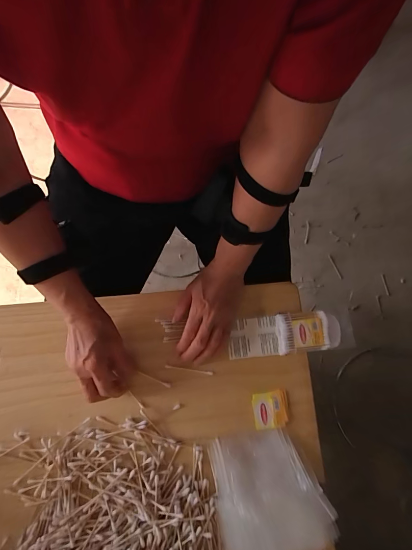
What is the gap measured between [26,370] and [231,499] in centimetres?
33.7

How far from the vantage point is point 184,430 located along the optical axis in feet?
1.381

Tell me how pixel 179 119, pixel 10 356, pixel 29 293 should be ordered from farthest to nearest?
1. pixel 29 293
2. pixel 10 356
3. pixel 179 119

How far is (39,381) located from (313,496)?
406mm

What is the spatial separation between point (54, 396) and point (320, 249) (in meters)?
0.864

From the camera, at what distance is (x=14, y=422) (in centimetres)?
41.8

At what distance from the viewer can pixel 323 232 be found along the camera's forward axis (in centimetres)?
100.6

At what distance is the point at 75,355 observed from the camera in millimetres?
376

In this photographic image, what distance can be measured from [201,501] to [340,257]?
82.0cm

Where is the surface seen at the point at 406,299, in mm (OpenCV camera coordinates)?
(632, 78, 933)

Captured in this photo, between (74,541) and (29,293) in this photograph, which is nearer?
(74,541)

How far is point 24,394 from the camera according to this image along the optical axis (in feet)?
1.407

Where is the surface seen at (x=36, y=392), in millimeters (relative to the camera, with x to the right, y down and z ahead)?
(-246, 171, 430)

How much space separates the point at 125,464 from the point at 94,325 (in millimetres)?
196

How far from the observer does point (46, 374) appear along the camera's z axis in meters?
0.437

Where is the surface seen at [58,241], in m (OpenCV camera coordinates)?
(-0.183, -0.042, 0.368)

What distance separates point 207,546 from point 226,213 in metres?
0.432

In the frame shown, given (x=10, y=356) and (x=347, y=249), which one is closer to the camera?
(x=10, y=356)

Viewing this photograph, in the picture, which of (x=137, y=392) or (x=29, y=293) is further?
(x=29, y=293)

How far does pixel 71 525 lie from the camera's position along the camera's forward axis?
378 millimetres

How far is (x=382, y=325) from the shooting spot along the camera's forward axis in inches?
36.62

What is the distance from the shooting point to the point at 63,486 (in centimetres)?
39.6

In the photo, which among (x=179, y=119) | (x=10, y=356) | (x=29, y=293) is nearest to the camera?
(x=179, y=119)
